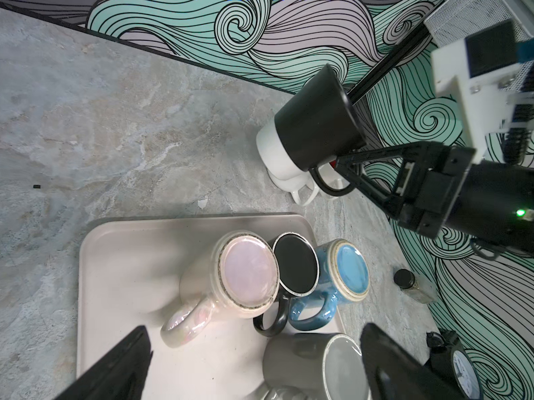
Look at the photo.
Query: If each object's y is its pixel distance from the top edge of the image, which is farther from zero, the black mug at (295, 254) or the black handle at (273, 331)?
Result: The black handle
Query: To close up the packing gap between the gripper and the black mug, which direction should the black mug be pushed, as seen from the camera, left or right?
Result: Left
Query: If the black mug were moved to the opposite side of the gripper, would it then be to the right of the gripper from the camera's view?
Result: No
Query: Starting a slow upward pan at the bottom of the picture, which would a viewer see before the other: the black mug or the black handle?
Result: The black handle
